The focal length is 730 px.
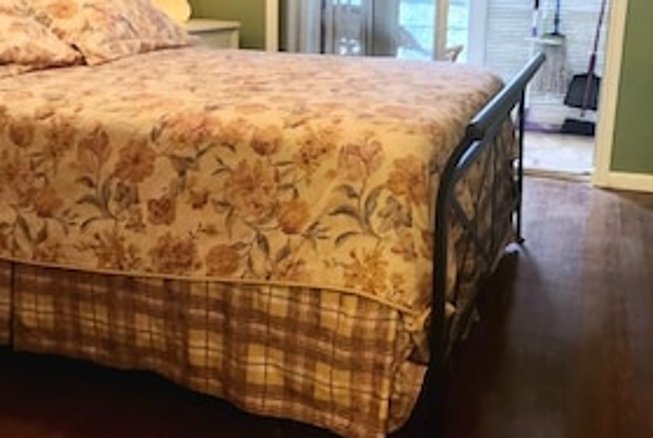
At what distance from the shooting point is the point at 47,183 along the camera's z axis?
1.70 meters

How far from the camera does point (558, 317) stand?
252cm

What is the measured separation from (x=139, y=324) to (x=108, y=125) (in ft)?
1.61

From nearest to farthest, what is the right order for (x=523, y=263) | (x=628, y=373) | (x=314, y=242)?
(x=314, y=242) < (x=628, y=373) < (x=523, y=263)

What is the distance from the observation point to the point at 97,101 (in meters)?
1.77

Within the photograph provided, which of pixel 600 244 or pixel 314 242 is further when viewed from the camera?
pixel 600 244

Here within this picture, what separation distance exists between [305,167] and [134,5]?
5.33 feet

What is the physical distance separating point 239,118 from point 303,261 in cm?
35

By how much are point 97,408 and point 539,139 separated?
4.39 meters

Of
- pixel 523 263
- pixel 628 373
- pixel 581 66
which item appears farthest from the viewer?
pixel 581 66

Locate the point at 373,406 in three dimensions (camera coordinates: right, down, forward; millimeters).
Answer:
(83, 382, 1614)

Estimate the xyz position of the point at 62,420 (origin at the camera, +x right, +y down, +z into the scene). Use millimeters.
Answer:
(-637, 482, 1724)

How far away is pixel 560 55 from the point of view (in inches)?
234

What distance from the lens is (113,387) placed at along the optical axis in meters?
1.88

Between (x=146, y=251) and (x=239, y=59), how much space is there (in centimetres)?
114

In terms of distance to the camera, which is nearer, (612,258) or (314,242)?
(314,242)

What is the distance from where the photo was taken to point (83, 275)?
1.77m

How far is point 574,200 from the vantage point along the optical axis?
153 inches

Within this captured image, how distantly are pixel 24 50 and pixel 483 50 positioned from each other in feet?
15.5

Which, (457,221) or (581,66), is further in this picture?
(581,66)

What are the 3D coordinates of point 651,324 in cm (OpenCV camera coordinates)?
(97, 31, 253)

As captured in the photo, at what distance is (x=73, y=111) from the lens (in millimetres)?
1702

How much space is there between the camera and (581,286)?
2781 millimetres
